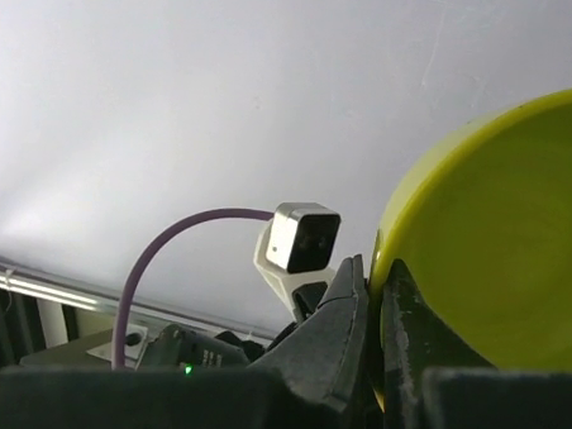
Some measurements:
**Question:** Which one is more distant from the lens: the surface at (x=52, y=242) or the surface at (x=303, y=287)?
A) the surface at (x=303, y=287)
B) the surface at (x=52, y=242)
**Answer:** B

**Question:** checking depth order, the surface at (x=313, y=270) or the surface at (x=179, y=211) nearer the camera?
A) the surface at (x=179, y=211)
B) the surface at (x=313, y=270)
**Answer:** B

**Question:** Check which of the surface at (x=262, y=31) and the surface at (x=204, y=329) is farther from the camera.
A) the surface at (x=262, y=31)
B) the surface at (x=204, y=329)
**Answer:** B

**Question:** From where this photo was taken, how far away is the surface at (x=490, y=29)?
A) 109 cm
B) 57 cm
C) 208 cm
**Answer:** B

**Question:** dist the surface at (x=204, y=329) to the surface at (x=303, y=287)?
A) 30 cm
B) 65 cm
**Answer:** B

